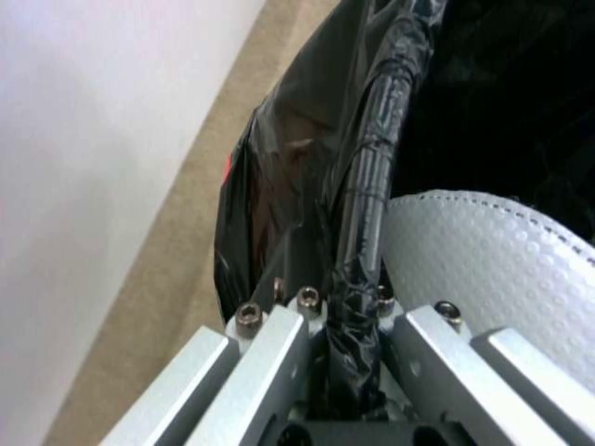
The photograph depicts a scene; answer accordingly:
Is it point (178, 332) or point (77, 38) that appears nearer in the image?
point (77, 38)

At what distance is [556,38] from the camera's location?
150 millimetres

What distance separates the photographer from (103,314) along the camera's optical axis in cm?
45.5

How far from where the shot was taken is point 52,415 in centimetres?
38.7

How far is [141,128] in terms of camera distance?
1.507ft

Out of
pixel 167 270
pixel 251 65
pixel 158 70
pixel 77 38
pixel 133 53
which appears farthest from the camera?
pixel 251 65

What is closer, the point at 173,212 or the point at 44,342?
the point at 44,342

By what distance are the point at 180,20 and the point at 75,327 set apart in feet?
1.27

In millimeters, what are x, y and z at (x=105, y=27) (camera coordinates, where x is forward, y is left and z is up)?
(351, 222, 168)

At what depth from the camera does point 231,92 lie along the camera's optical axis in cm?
78.5

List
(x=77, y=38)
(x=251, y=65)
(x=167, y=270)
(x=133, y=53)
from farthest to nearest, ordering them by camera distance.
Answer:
(x=251, y=65) → (x=167, y=270) → (x=133, y=53) → (x=77, y=38)

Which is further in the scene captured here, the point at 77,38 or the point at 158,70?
the point at 158,70

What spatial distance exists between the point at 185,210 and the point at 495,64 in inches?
21.95

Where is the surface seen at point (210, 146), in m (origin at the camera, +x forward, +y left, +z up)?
(0.693, 0.197, 0.127)

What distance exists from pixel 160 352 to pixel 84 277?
148 mm

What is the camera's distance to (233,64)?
819 mm

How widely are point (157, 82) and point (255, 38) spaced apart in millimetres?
508

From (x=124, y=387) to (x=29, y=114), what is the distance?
31.7 cm

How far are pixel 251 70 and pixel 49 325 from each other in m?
0.65

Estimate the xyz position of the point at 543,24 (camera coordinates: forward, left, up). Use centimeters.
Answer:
(14.9, -12.1, 7.2)

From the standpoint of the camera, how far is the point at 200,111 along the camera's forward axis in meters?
0.66

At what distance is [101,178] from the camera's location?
39.4cm

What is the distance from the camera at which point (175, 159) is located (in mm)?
588
